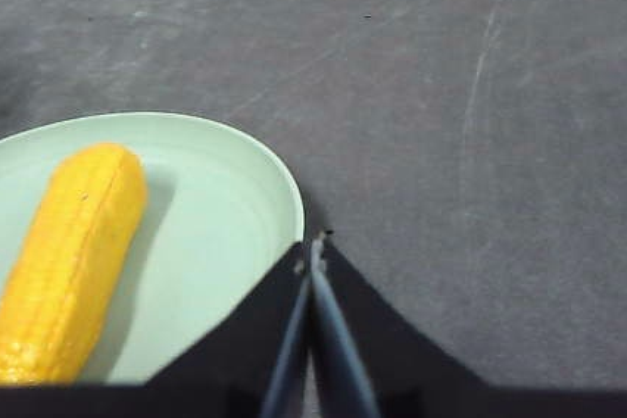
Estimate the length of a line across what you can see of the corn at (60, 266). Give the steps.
Actual size ≈ 3.9 cm
Opposite edges: (21, 252), (114, 287)
Size in pixels = √((114 - 21)² + (287 - 252)²) = 99 px
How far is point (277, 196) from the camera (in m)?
0.313
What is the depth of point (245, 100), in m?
0.422
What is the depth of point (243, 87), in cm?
43.7
